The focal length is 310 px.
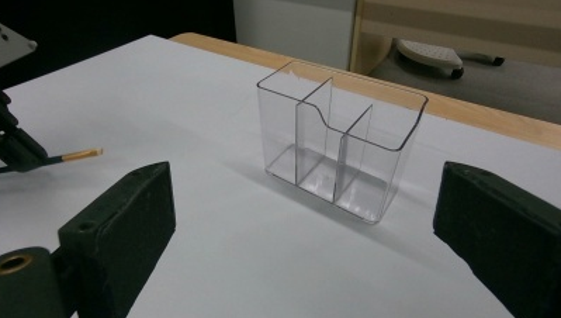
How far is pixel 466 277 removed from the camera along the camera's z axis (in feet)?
0.756

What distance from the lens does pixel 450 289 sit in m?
0.224

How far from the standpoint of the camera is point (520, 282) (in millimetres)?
71

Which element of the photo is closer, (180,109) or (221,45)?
(180,109)

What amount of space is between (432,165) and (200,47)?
51.6cm

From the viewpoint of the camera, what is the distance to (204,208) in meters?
0.287

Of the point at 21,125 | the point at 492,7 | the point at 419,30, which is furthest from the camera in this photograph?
the point at 419,30

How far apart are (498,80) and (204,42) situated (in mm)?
1709

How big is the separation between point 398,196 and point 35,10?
1.396 m

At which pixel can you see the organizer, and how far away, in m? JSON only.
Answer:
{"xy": [340, 138], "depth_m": 0.232}

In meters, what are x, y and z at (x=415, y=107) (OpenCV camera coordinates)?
(0.107, -0.041, 0.243)

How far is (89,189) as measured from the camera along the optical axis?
310 mm

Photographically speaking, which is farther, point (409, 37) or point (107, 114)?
point (409, 37)

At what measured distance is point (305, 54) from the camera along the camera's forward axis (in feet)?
5.378

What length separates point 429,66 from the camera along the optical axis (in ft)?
5.995

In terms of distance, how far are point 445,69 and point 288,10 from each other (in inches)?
38.86

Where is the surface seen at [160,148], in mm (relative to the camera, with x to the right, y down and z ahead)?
(-141, -13, 357)

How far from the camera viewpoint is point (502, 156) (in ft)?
1.088
